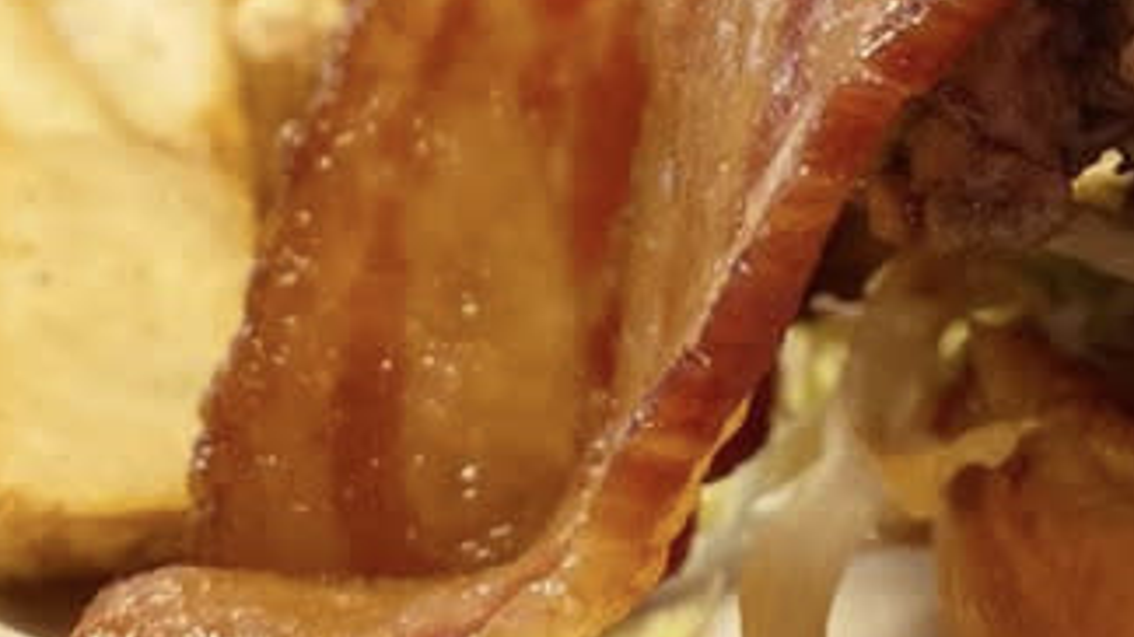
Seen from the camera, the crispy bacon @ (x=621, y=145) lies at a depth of 27.4 cm.
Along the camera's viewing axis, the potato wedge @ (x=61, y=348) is 29.2 cm out.
